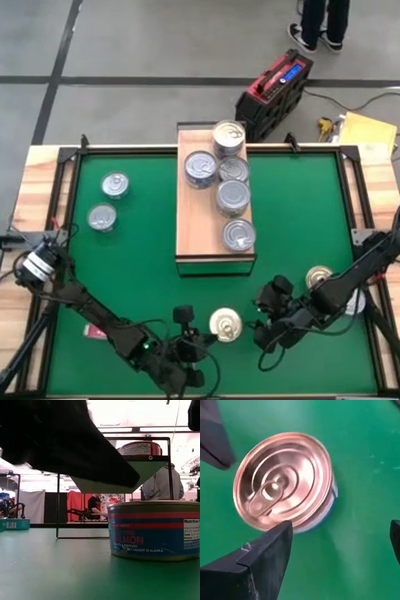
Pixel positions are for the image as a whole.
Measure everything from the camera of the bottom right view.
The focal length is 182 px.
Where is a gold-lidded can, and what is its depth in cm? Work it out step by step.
Pixel: (284, 480)
Opposite edges: (233, 496), (332, 473)
Size in pixels = √((332 − 233)² + (496 − 473)²) = 102 px
Actual size ≈ 8.3 cm
Distance = focal length × actual size / size in pixels = 182 × 8.3 / 102 = 14.8 cm
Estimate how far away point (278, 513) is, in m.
0.138
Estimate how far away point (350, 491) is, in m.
0.173
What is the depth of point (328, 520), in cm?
16.9
